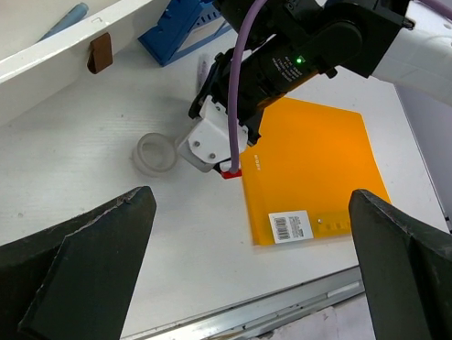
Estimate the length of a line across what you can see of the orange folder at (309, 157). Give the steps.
True size ≈ 24.1 cm
Endpoints: (299, 100), (324, 237)
Apparent size = √((324 − 299)² + (237 − 100)²) = 139 px
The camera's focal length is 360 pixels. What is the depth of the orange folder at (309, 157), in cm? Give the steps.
Depth = focal length × true size / apparent size = 360 × 24.1 / 139 = 62.4 cm
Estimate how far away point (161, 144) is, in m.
0.446
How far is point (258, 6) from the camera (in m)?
0.288
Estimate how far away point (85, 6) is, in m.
0.353
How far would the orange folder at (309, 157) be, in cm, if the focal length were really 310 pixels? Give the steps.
Depth = focal length × true size / apparent size = 310 × 24.1 / 139 = 53.7 cm
